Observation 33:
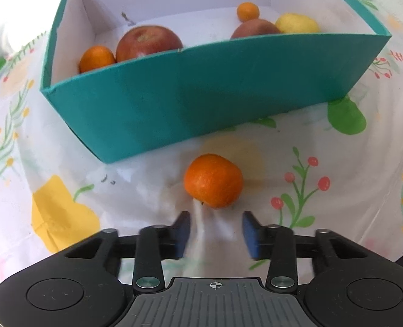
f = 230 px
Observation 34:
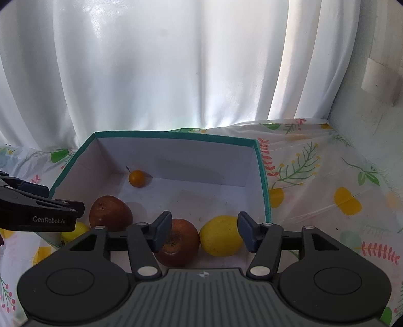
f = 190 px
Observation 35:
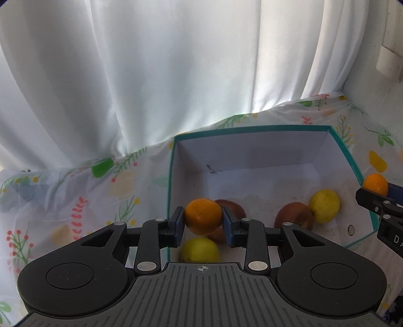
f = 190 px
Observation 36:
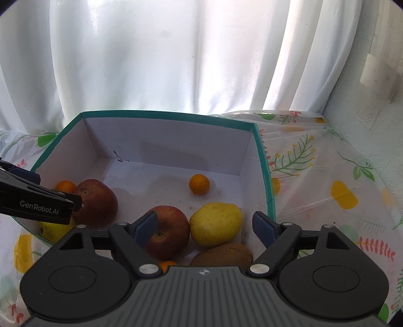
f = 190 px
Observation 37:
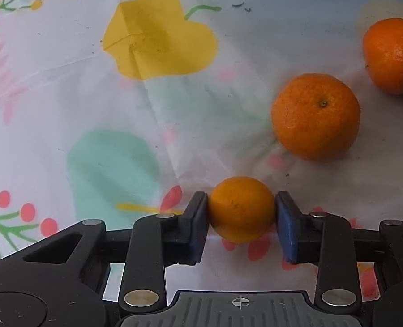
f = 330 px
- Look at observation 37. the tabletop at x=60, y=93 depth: 20.0 cm
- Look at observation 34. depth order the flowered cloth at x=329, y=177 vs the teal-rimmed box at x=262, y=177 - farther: the flowered cloth
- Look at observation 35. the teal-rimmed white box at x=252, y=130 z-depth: 29.4 cm
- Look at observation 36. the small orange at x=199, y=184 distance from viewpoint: 27.5 cm
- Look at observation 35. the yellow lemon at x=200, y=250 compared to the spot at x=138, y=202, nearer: the yellow lemon at x=200, y=250
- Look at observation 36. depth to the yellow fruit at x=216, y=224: 20.2 cm
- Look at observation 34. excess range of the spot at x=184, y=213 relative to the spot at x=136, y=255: 24.3 cm
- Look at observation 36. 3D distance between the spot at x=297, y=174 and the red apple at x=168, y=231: 26.7 cm
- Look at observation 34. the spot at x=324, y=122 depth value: 50.3 cm
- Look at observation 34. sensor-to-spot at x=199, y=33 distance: 30.9 cm
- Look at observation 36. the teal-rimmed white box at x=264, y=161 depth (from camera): 19.7 cm
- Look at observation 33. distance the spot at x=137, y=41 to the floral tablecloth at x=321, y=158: 20.6 cm
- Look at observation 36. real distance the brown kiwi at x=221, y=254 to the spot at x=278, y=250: 13.0 cm
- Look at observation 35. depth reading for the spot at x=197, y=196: 34.5 cm
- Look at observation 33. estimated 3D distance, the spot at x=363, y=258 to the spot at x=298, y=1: 32.4 cm
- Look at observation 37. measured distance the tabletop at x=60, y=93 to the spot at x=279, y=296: 18.6 cm
